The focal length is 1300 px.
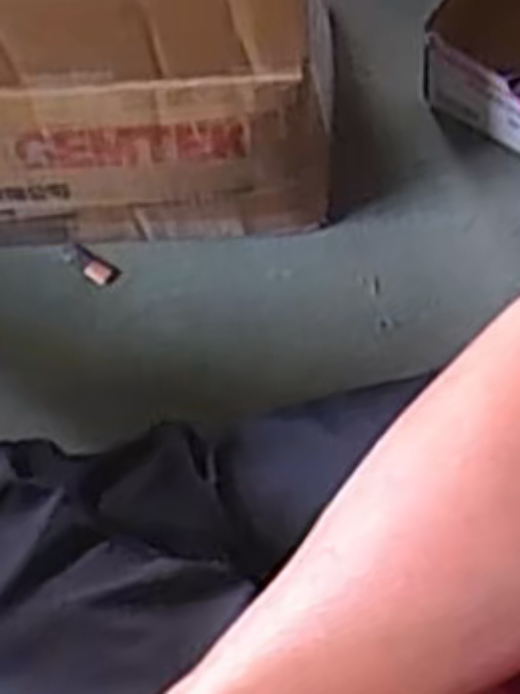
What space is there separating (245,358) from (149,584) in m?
0.31

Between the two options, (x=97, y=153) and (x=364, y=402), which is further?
(x=97, y=153)

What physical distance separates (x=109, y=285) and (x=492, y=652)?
482 millimetres

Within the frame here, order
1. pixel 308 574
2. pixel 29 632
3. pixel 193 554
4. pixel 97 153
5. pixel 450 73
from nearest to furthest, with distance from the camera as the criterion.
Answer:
pixel 308 574 < pixel 29 632 < pixel 193 554 < pixel 97 153 < pixel 450 73

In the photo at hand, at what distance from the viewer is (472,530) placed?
1.163 feet

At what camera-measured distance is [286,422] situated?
0.54 metres

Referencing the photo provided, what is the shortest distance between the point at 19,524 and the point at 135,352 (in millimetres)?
315

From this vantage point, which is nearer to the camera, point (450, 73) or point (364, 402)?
point (364, 402)

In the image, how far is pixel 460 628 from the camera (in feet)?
1.19

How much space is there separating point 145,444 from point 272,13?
204 mm

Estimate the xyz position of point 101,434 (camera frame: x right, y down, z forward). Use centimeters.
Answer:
(-9.1, 4.9, 76.4)

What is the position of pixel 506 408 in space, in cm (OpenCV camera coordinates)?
(6.6, 1.6, 34.8)

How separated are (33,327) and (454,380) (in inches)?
18.76

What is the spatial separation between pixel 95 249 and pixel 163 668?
0.41m

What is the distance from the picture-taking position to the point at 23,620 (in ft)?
1.47

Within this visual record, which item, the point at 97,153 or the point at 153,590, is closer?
the point at 153,590

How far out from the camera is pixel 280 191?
0.76 metres

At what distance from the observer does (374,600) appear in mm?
363

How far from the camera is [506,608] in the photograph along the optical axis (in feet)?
1.19

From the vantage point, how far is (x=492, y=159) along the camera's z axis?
2.666 feet

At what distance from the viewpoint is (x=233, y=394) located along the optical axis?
2.527 ft

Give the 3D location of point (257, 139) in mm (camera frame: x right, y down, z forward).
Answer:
(-1, -113, 704)

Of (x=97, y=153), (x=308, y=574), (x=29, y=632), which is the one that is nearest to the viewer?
(x=308, y=574)
